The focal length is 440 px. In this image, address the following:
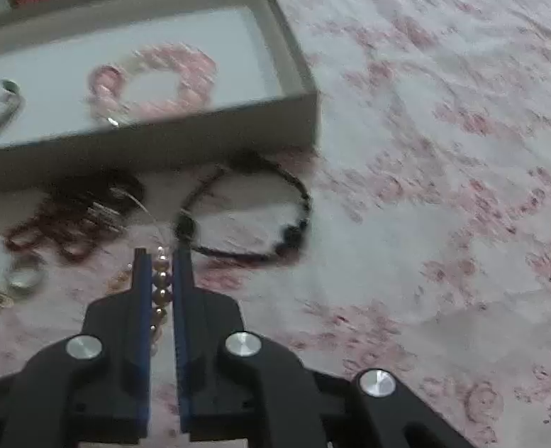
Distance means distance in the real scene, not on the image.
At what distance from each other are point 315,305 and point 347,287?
15 mm

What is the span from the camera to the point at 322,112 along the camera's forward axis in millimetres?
243

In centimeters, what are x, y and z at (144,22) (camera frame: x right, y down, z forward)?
(-10.5, -16.8, 32.4)

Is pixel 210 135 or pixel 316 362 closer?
pixel 316 362

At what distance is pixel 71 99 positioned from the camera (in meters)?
0.263

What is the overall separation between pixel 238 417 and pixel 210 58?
0.262 m

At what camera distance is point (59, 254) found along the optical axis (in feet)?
0.615

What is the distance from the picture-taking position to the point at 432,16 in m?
0.310

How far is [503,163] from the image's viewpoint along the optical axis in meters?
0.211

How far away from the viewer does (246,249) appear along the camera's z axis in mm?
189

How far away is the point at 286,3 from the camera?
334 millimetres

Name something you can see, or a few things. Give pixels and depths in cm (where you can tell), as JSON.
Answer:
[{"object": "dark red bead strand", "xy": [71, 232]}, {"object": "tray", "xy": [62, 167], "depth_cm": 20.3}, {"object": "pink pearl bracelet", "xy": [160, 292]}, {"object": "black bead bracelet", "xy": [245, 218]}]

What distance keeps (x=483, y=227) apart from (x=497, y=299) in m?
0.037

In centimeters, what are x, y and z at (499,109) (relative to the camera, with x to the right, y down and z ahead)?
(14.2, -6.1, 23.7)

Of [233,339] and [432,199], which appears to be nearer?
[233,339]

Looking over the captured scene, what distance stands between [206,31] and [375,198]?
0.195 meters

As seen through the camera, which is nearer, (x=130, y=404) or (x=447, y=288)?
(x=130, y=404)

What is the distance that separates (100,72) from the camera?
25.7 centimetres
